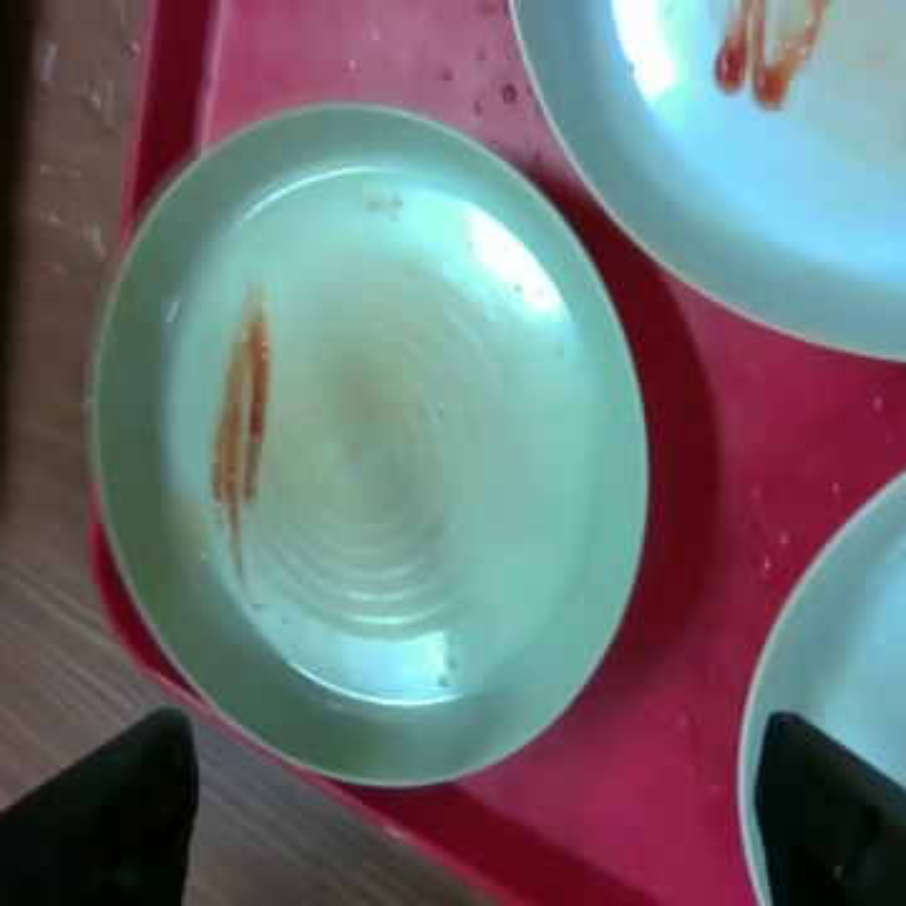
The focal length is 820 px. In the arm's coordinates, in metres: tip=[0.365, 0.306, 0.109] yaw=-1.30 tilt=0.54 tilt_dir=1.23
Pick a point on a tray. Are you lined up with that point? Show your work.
Tray: pixel (685, 507)
Where the gripper would land: (690, 539)
Error right in the image ≈ -0.002 m
Error up in the image ≈ 0.008 m
Image right, in the arm's axes = (cos(yaw), sin(yaw)) = (cos(-1.30), sin(-1.30)) = (0.267, -0.964)
Image up, in the arm's axes = (-sin(yaw), cos(yaw)) = (0.964, 0.267)
Move = error right × image right + error up × image up = -0.002 × (0.267, -0.964) + 0.008 × (0.964, 0.267) = (0.007, 0.004) m
New position = tip + move = (0.365, 0.306) + (0.007, 0.004) = (0.372, 0.310) m
Distance to move = √(0.007² + 0.004²) = 0.008 m
Lined up (within 0.02 m)? 0.008 < 0.02, so yes
